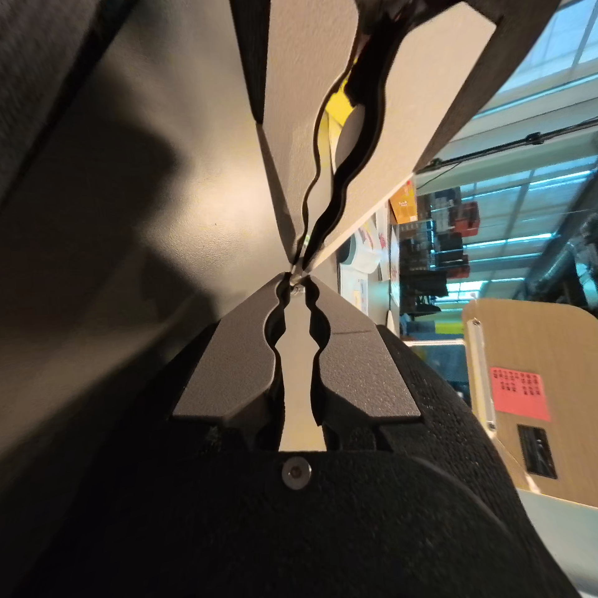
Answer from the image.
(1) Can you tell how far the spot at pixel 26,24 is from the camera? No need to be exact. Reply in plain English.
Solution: The camera is separated from the spot at pixel 26,24 by 3 inches.
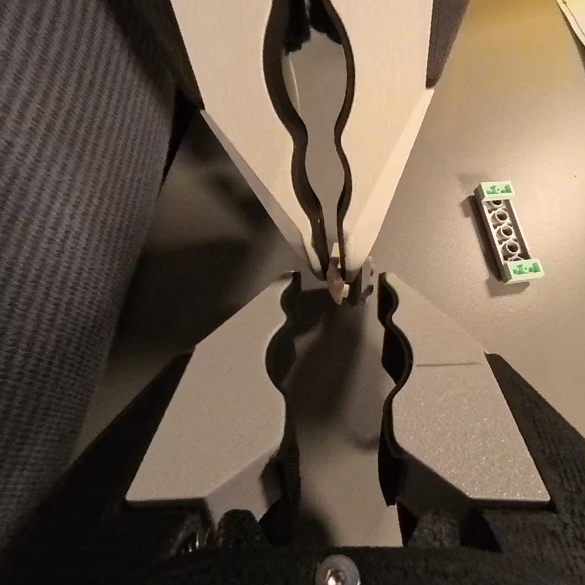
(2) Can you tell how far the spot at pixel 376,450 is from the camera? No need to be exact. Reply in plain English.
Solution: The camera is separated from the spot at pixel 376,450 by 5 inches.
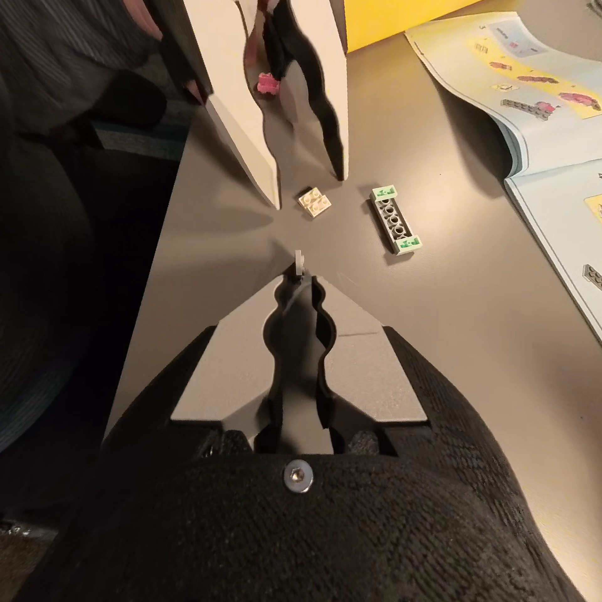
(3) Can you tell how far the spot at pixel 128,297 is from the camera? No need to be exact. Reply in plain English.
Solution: The camera is separated from the spot at pixel 128,297 by 10 inches.
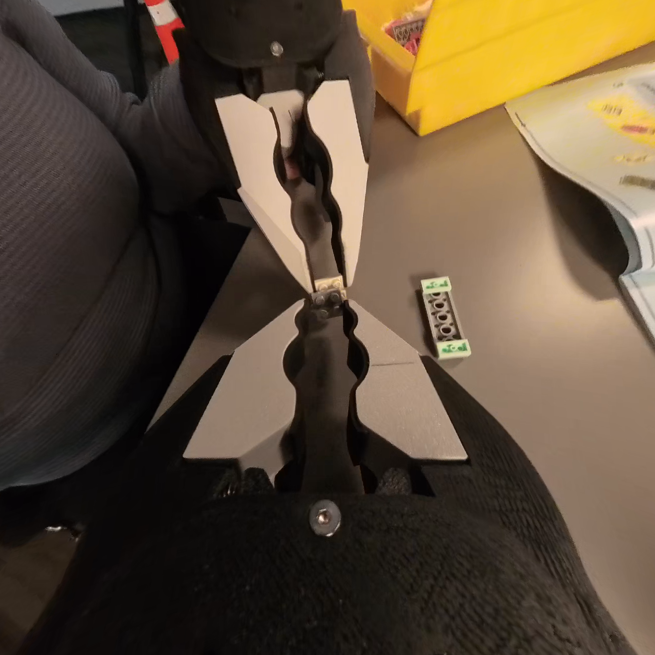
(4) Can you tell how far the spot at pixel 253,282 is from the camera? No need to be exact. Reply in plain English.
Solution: The camera is separated from the spot at pixel 253,282 by 8 inches.
